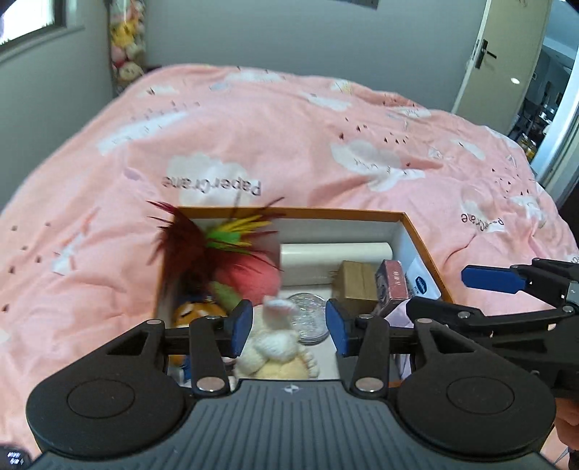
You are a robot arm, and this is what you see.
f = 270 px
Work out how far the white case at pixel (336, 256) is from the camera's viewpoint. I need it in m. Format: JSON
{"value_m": 0.344}
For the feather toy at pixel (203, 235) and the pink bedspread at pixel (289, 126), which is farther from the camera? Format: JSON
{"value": "pink bedspread"}
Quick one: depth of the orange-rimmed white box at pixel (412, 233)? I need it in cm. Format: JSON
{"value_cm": 31.8}
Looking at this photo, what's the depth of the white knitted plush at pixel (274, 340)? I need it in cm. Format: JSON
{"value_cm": 22.8}
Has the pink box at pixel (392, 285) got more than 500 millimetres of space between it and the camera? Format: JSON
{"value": false}
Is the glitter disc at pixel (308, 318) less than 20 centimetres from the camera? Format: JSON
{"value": false}
